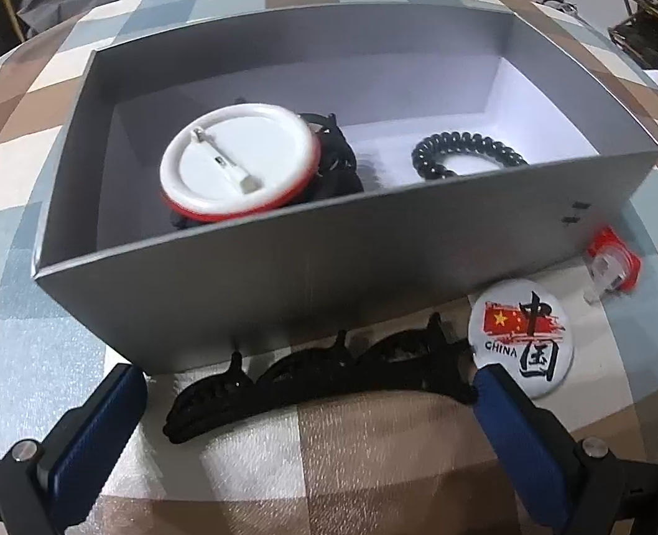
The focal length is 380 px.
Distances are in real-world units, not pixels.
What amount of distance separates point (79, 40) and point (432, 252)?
1.125 ft

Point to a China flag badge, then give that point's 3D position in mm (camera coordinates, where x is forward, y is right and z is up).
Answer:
(519,340), at (116, 64, -25)

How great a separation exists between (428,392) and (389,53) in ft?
0.423

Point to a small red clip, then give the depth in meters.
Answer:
[612, 265], 0.125 meters

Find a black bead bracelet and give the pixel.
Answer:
(466, 145)

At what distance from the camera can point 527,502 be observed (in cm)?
6.7

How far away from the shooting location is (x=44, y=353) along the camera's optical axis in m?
0.108

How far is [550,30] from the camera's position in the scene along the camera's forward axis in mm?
287

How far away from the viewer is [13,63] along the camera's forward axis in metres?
0.224

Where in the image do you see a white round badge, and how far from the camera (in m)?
(239, 163), 0.090 m

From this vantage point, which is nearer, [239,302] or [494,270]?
[239,302]

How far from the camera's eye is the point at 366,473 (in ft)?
0.324

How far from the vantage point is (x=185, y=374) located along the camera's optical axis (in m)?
0.111

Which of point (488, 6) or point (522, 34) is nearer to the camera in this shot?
point (522, 34)

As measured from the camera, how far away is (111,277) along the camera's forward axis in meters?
0.063

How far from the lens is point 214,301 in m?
0.081

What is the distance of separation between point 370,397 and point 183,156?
8.7cm

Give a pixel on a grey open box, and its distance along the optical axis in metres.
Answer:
(308, 265), 0.080 metres

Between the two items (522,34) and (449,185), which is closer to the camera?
(449,185)

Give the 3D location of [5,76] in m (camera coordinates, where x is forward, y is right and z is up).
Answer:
(0.214, -0.283, 0.169)

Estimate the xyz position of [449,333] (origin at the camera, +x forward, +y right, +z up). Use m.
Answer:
(0.122, 0.040, -0.022)
